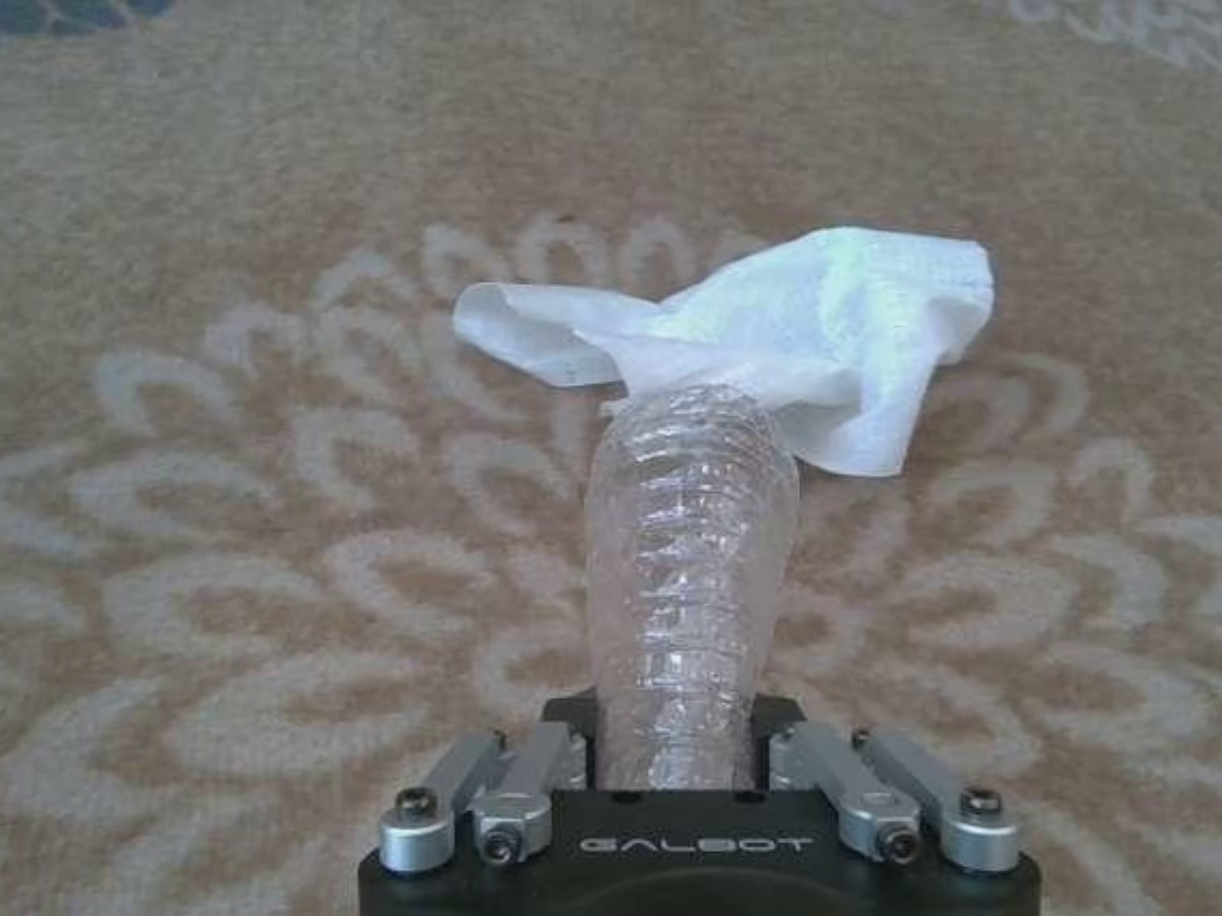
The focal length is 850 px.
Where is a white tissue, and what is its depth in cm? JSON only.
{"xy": [830, 324], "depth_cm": 29.5}
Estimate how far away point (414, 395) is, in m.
0.306
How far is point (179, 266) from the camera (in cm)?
33.2
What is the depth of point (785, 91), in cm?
47.4
